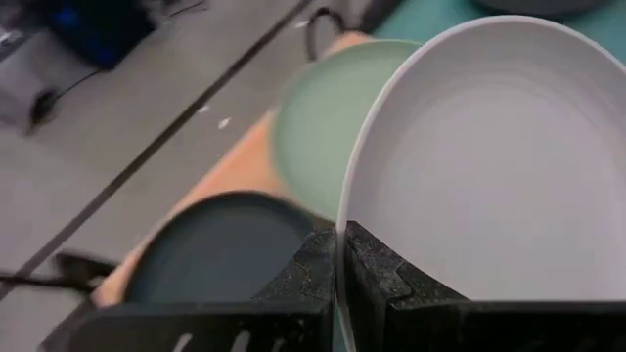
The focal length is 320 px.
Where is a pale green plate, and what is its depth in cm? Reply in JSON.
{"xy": [334, 92], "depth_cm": 34.7}
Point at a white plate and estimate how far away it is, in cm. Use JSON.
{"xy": [485, 184], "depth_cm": 14.0}
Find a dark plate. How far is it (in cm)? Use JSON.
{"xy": [225, 245], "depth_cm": 30.4}
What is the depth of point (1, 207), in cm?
173.4
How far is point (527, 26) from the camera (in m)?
0.132
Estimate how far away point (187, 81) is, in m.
1.878
